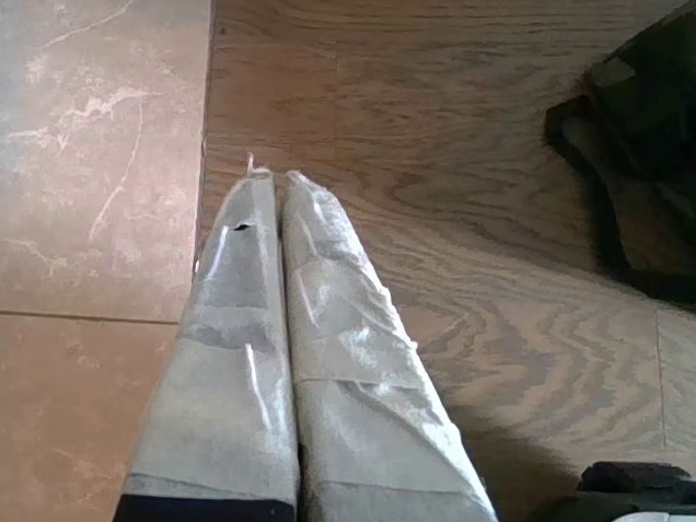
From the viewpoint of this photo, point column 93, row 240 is 26 in away.
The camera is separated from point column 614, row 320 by 29 in.
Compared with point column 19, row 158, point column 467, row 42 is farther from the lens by 4 in.
